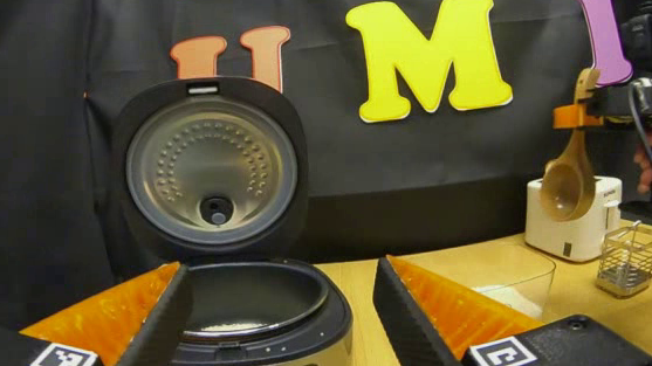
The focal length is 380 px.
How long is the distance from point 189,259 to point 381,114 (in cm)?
50.3

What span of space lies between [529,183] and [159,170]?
682 mm

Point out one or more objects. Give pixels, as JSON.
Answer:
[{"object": "chopstick holder", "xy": [629, 257]}]

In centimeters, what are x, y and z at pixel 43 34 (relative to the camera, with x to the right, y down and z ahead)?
(-74.1, -40.4, 68.8)

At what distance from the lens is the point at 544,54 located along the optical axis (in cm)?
64.0

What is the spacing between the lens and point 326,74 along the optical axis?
756mm

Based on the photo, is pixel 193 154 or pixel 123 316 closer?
pixel 123 316

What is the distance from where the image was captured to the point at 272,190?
0.417 metres

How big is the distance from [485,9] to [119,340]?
0.819 m

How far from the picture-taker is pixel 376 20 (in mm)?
702

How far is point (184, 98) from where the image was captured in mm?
333

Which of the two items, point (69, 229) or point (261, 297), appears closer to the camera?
point (261, 297)

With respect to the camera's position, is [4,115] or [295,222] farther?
[4,115]

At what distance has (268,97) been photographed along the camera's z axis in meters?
0.350

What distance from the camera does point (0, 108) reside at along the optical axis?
24.32 inches

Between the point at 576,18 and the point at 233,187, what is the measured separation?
0.789 metres

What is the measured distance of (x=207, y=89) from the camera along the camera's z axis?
0.333 m

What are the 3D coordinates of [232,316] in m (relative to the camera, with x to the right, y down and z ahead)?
(-0.108, 0.191, 0.422)
